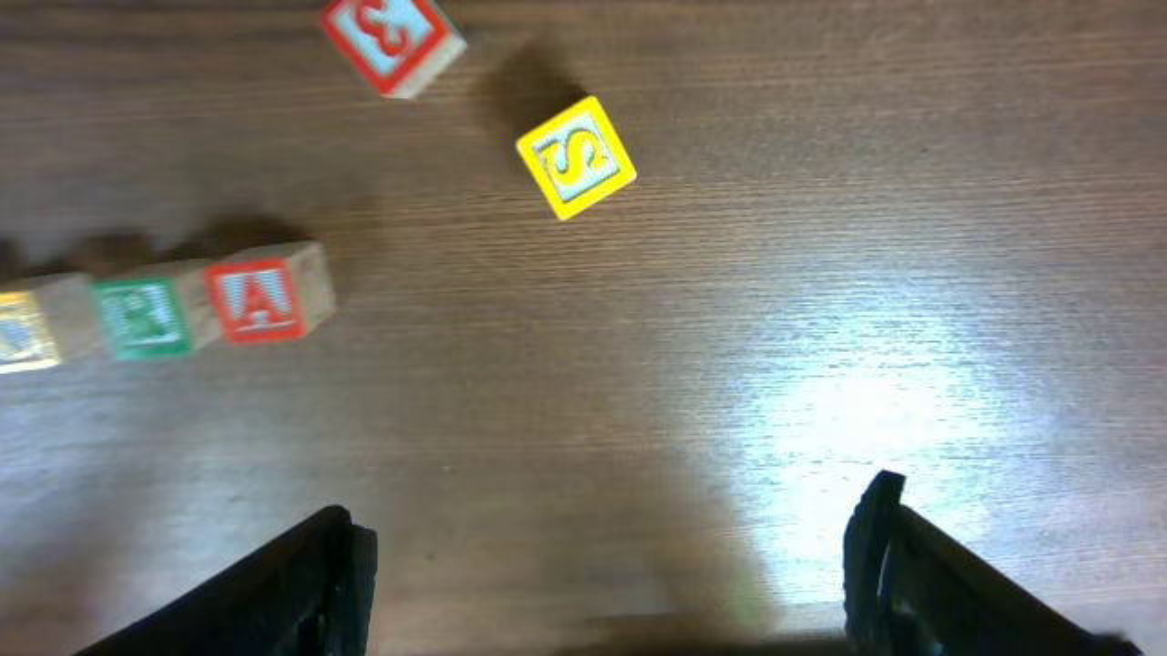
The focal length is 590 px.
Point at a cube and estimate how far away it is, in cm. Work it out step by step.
Location: (573, 153)
Endpoints: (552, 117), (601, 198)
Size in pixels = sqrt((601 - 552)^2 + (198 - 117)^2) = 95 px
Actual size: about 3.1 cm
Distance = focal length * actual size / size in pixels = 590 * 3.1 / 95 = 19.3 cm
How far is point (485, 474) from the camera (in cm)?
27.5
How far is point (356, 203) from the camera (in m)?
0.23
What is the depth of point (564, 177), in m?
0.20
